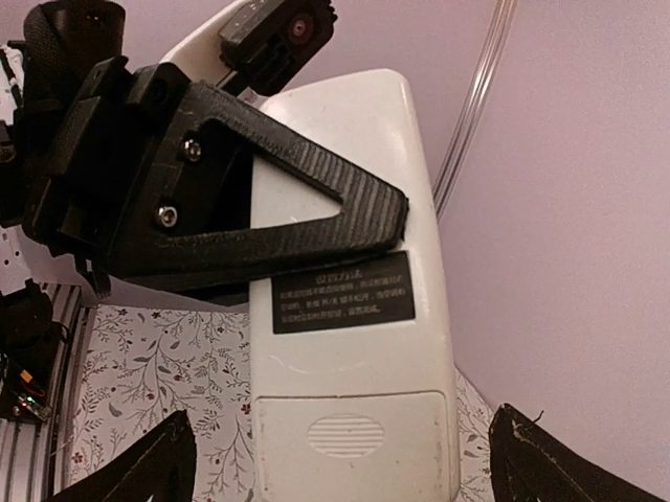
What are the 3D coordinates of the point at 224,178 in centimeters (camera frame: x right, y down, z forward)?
(-3.5, -2.2, 10.8)

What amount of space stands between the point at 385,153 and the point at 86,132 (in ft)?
0.278

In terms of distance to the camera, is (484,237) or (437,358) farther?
(484,237)

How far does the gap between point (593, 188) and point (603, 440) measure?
416 mm

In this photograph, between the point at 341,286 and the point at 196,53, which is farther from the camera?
the point at 196,53

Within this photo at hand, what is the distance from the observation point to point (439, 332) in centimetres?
7.6

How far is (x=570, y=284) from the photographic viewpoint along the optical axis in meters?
0.512

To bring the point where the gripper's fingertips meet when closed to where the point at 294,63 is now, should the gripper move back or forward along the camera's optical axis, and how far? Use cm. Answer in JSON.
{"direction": "forward", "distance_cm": 5.0}

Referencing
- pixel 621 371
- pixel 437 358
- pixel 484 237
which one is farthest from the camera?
pixel 484 237

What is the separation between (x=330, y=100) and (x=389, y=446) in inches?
3.80

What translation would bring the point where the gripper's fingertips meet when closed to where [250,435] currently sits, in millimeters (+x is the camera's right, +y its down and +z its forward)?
(-118, 203, 339)

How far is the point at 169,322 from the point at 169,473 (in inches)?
22.22

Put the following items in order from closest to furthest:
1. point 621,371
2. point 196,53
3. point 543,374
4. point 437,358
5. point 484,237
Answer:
1. point 437,358
2. point 196,53
3. point 621,371
4. point 543,374
5. point 484,237

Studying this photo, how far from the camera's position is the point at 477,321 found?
684 millimetres

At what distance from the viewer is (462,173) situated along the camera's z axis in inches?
29.66

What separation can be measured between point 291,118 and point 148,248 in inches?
2.26

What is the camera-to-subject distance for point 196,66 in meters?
0.125

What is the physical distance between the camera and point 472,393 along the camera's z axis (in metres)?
0.641

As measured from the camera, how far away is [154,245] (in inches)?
3.35

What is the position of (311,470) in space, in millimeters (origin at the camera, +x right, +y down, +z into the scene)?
(-6, 54, 75)

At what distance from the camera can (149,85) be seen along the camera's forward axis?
87mm

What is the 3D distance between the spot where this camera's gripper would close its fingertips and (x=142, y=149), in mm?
102

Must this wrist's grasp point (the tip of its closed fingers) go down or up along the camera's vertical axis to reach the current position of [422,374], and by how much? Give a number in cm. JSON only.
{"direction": "up", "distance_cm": 2.4}

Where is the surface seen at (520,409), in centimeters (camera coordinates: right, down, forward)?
(34.4, 29.9, 55.9)

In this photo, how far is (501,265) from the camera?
2.116 ft

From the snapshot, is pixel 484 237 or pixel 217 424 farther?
pixel 484 237

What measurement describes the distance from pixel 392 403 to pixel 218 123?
86 mm
